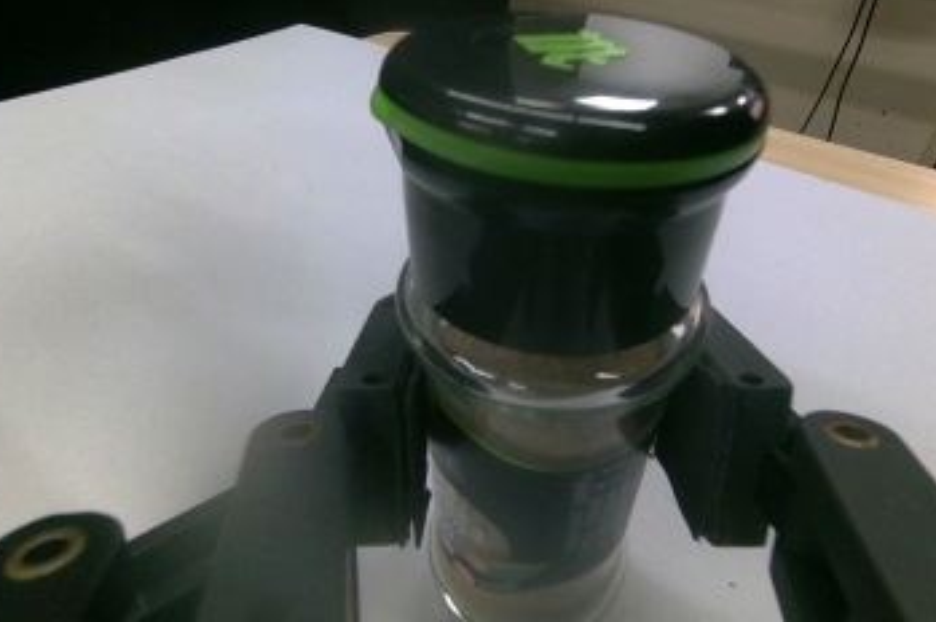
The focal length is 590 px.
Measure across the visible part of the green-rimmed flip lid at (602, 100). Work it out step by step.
True size ≈ 3.3 cm
Opposite edges: (374, 100), (765, 100)
Size in the image = 765 - 374 = 391 px
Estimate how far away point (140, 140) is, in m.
0.298
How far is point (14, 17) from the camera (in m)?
0.587
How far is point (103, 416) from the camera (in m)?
0.159
